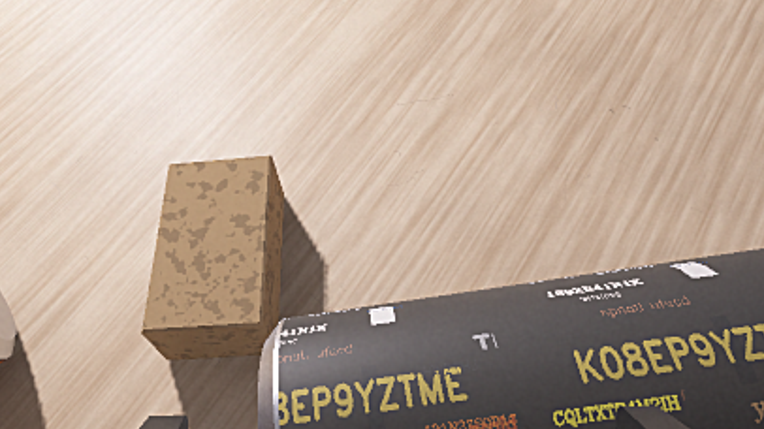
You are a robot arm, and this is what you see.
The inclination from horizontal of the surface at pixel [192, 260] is 0°.
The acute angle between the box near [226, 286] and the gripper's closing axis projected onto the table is 90°.
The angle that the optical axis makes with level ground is 55°.
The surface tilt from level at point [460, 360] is 10°.
